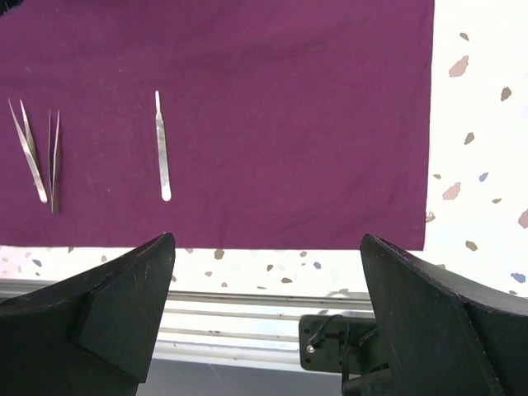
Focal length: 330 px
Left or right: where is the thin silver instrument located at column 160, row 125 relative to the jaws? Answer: left
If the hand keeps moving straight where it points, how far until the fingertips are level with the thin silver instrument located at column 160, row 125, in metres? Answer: about 0.222 metres
